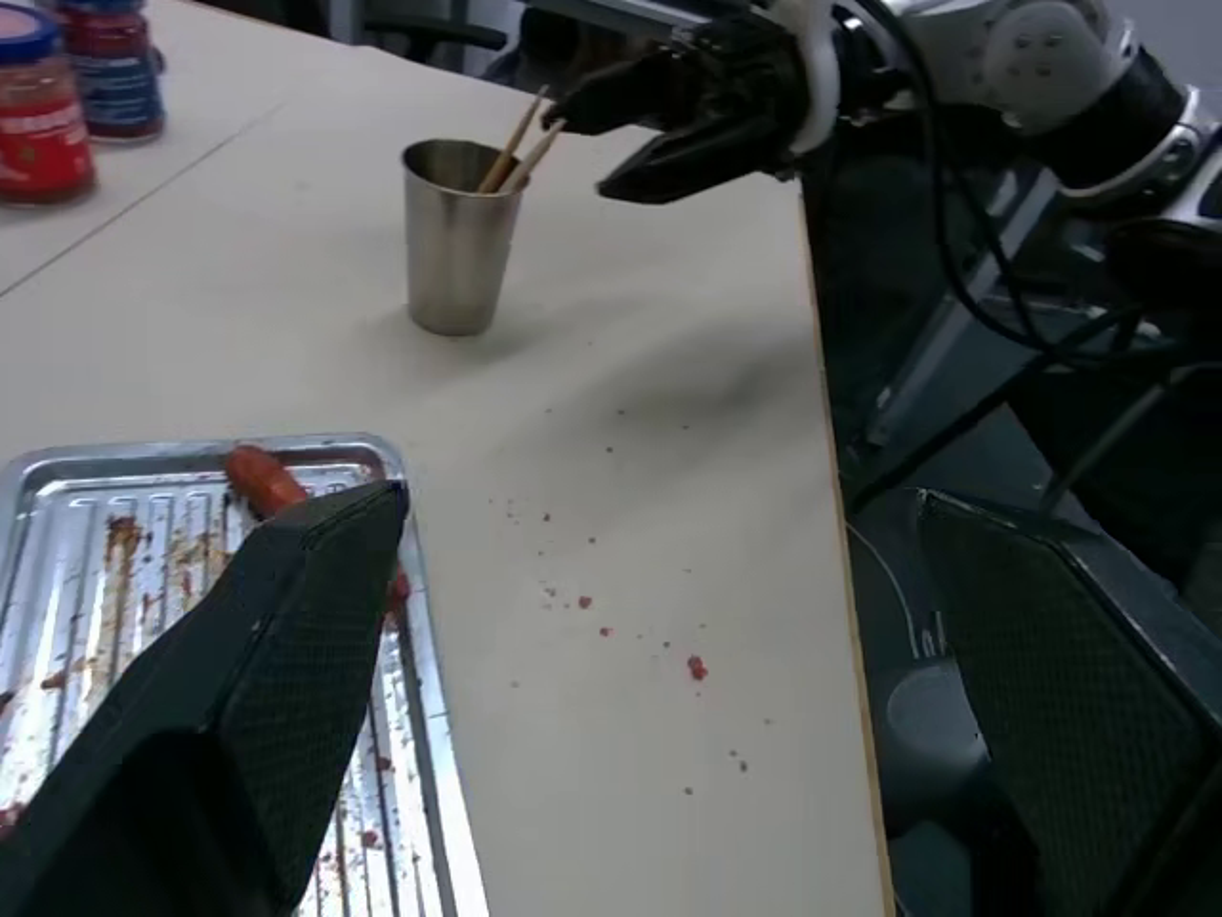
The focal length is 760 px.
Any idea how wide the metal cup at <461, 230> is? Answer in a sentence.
The width of the metal cup at <461, 230> is 5.1 centimeters.
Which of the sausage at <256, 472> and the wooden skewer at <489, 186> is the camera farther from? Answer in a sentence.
Seen from the camera, of the sausage at <256, 472> and the wooden skewer at <489, 186> the further one is the wooden skewer.
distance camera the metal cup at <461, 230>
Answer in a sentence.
The distance between the camera and the metal cup at <461, 230> comes out to 36.3 centimeters.
